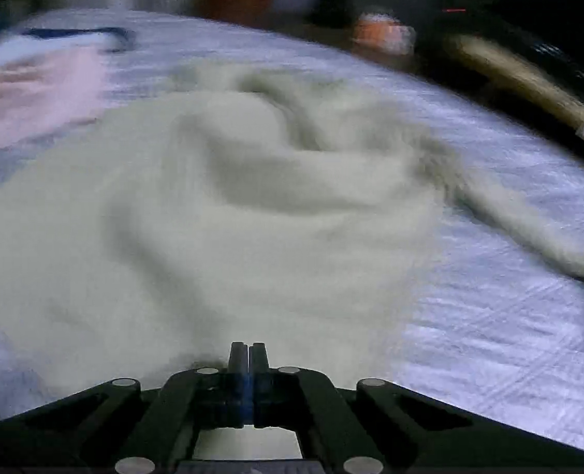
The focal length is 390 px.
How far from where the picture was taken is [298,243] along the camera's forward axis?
255 mm

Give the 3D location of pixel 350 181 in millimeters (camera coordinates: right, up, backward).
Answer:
(46, 44, -300)

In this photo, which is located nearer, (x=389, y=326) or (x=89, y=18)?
(x=389, y=326)

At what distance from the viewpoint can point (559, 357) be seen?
0.776 ft

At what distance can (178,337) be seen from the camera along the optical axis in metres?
0.192

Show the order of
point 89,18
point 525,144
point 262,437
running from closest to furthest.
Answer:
point 262,437
point 525,144
point 89,18

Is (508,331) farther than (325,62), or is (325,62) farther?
(325,62)

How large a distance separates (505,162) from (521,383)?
0.293 meters

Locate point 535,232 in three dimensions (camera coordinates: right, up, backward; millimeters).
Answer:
(246, 9, -334)

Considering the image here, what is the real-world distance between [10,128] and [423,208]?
0.396 metres

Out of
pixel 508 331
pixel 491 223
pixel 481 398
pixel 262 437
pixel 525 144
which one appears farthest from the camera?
pixel 525 144

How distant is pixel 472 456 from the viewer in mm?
54

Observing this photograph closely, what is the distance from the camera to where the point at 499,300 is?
0.864 feet

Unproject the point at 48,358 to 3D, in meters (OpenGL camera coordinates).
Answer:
(-0.129, -0.064, -0.168)

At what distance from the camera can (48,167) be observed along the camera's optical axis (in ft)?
0.895

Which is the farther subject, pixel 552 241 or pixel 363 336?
pixel 552 241

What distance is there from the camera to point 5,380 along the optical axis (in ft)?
0.506

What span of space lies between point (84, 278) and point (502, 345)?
28.0 cm

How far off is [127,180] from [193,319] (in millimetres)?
131

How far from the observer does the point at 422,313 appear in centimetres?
24.2

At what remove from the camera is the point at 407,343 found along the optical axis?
0.224 metres

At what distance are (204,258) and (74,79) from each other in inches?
11.08

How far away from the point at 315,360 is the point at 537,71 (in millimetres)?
1097
